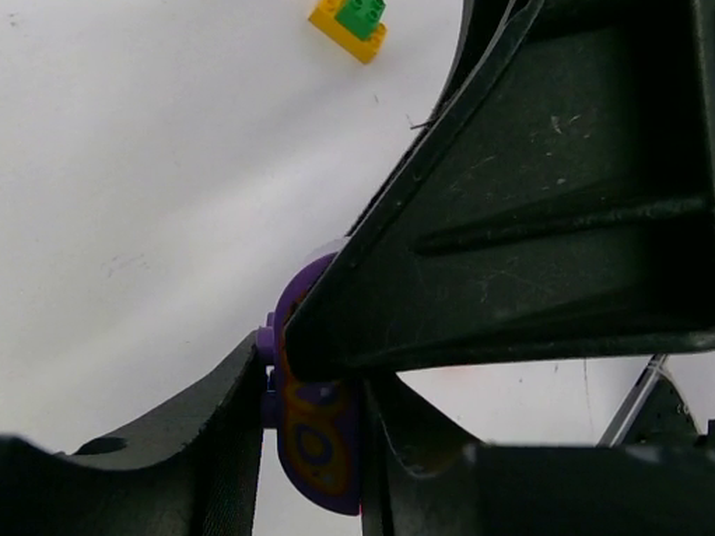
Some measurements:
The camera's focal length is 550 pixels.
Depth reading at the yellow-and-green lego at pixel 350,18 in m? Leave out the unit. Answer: 0.452
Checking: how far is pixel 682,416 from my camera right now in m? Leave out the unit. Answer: 0.614
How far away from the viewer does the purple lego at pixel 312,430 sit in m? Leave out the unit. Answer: 0.122
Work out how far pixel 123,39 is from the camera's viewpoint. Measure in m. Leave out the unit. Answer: 0.374
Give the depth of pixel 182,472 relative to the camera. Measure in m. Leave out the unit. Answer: 0.065
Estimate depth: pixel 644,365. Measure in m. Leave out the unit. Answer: 0.620
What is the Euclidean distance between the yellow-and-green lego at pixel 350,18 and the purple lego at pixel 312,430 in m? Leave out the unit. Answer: 0.409
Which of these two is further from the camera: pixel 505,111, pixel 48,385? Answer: pixel 48,385
